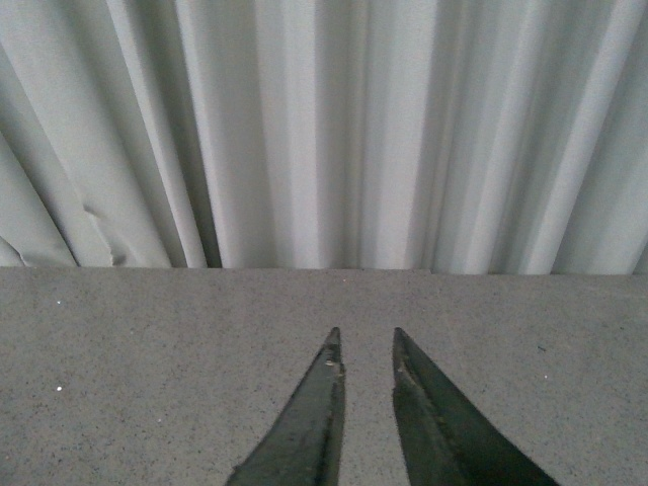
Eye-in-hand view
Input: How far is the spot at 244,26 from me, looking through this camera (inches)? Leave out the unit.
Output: 19.1
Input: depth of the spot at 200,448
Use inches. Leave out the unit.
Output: 15.1
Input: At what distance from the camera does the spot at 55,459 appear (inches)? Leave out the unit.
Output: 14.9
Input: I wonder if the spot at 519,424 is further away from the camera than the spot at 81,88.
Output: nope
